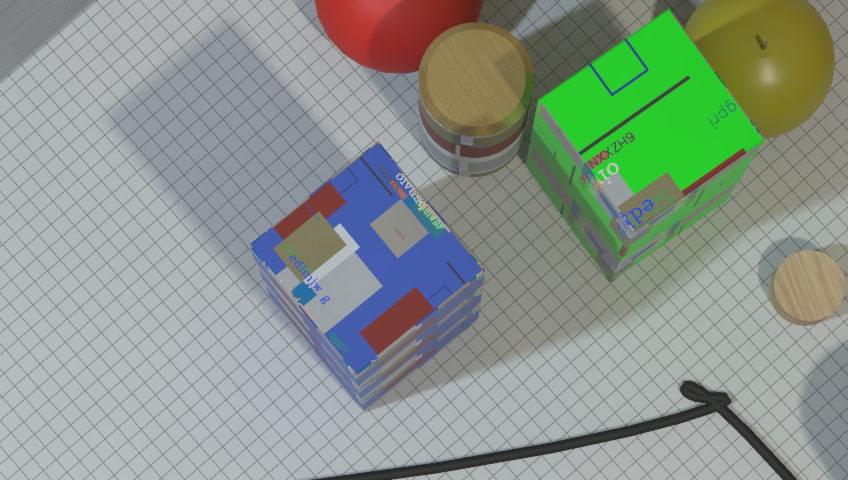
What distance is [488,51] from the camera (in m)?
1.527

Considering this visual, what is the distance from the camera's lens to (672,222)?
1554 mm

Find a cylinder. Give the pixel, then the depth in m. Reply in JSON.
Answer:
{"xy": [807, 287], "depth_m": 1.625}

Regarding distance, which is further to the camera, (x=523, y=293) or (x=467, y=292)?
(x=523, y=293)

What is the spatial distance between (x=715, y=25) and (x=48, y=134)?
1.093ft

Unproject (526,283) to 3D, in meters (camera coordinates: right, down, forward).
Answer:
(0.050, 0.021, 1.649)

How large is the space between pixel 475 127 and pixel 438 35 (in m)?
0.092

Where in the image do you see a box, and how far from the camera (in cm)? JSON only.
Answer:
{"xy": [370, 276], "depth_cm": 144.1}

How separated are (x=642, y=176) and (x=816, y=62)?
0.176 m

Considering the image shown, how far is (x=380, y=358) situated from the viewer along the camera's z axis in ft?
4.753

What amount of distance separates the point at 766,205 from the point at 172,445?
0.314 m

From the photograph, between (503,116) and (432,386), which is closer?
(503,116)

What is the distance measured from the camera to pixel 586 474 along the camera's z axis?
64.44 inches

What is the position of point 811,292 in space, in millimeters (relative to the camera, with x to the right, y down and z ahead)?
(187, 25, 1625)

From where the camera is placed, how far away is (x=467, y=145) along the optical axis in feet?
5.095

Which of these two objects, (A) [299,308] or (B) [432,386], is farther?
(B) [432,386]

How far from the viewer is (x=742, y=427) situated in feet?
5.361

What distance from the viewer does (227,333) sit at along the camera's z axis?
1.646m

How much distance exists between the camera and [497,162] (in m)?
1.620
